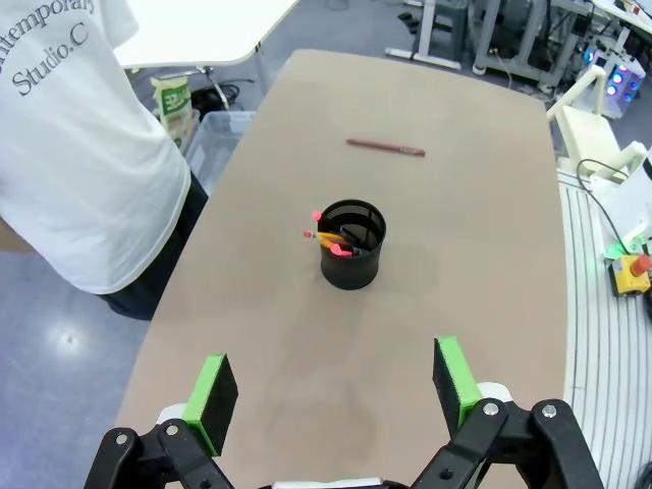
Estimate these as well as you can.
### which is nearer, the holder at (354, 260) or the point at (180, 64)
the holder at (354, 260)

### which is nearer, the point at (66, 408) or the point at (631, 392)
the point at (631, 392)

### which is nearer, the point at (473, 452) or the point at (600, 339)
the point at (473, 452)

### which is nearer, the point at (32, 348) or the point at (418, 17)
the point at (32, 348)

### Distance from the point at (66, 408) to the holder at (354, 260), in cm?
162.6 cm

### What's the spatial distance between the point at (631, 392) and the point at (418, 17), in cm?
295.3 cm

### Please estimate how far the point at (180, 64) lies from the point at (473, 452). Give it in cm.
99.2 cm

